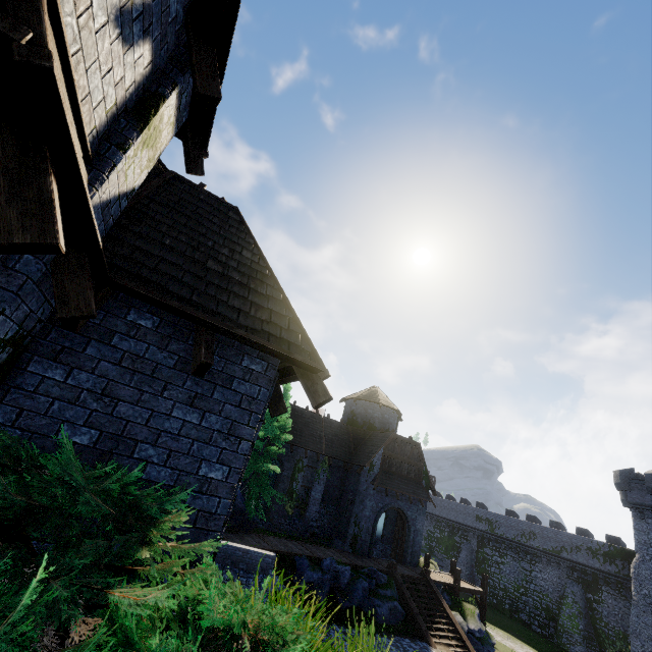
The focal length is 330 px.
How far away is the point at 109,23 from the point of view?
106 inches

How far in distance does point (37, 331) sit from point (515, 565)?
53176 millimetres

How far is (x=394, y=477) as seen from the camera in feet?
85.6

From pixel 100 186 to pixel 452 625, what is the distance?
2729 centimetres

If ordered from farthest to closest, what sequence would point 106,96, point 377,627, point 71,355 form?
point 377,627 > point 71,355 > point 106,96

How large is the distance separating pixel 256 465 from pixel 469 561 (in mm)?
40025

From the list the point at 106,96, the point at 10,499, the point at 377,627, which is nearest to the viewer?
the point at 10,499

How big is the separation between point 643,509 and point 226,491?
42494 millimetres

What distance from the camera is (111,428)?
383cm

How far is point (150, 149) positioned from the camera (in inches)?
166

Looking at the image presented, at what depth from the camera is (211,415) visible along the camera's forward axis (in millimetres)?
4371

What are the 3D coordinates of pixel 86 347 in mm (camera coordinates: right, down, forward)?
(-2872, 262, 3902)

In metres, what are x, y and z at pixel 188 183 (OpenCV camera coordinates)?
(-2.76, -2.86, 6.57)

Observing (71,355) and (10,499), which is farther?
(71,355)

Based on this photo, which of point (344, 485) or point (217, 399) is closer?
point (217, 399)

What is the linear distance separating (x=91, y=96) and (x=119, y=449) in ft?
11.9

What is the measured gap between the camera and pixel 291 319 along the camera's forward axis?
205 inches

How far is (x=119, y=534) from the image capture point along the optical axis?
8.32 ft

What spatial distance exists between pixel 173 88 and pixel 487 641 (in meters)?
32.3

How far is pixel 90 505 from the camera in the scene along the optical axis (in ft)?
7.53

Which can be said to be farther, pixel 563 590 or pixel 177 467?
pixel 563 590

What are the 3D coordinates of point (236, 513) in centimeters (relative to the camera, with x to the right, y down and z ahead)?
(-545, 1149, 1992)

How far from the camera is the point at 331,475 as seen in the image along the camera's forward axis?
2700cm
